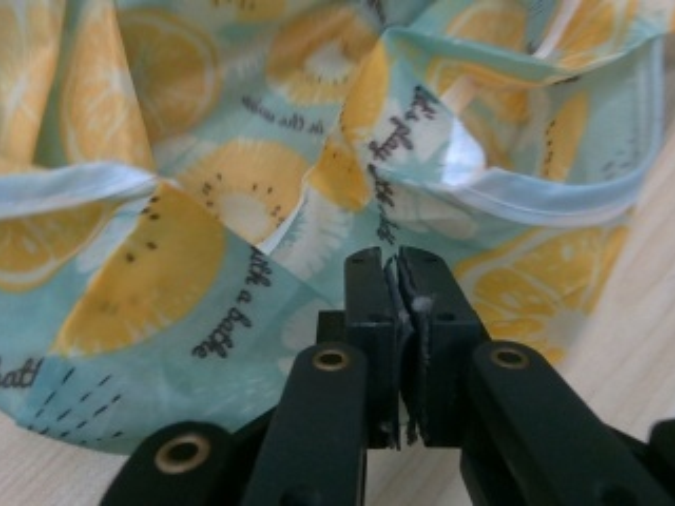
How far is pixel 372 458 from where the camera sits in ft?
0.386

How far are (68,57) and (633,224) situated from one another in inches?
6.80

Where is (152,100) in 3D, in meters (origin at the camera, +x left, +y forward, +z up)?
(0.058, 0.145, 0.048)

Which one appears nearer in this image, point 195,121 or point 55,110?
point 55,110

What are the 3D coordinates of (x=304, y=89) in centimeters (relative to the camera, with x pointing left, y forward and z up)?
(1.1, 15.4, 5.5)

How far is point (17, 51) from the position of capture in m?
0.118

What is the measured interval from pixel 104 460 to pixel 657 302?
0.528ft

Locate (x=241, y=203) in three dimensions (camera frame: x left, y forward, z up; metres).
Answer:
(0.030, 0.144, 0.015)

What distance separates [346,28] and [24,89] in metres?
0.097

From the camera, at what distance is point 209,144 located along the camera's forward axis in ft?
0.492

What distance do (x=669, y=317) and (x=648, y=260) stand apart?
18mm

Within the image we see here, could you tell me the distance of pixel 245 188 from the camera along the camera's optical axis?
0.145 m

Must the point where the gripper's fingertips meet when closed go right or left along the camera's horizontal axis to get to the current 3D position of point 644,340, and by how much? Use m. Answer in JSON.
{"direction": "right", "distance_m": 0.075}

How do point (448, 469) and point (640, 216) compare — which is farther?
point (640, 216)

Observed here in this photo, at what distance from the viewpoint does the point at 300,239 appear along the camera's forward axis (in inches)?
4.95

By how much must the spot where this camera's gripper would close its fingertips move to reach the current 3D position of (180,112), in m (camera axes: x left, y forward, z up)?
(0.064, 0.036, 0.053)

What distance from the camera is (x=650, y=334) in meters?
0.129

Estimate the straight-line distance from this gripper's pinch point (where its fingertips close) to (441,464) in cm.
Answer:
4.9

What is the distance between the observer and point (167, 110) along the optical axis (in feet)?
0.484

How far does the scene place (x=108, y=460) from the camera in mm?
119

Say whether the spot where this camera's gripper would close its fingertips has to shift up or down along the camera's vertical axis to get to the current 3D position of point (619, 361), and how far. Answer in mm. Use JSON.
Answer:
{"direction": "down", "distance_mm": 23}

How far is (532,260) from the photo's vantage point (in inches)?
4.21

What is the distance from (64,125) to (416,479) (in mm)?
121

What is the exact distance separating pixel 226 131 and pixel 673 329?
150 mm
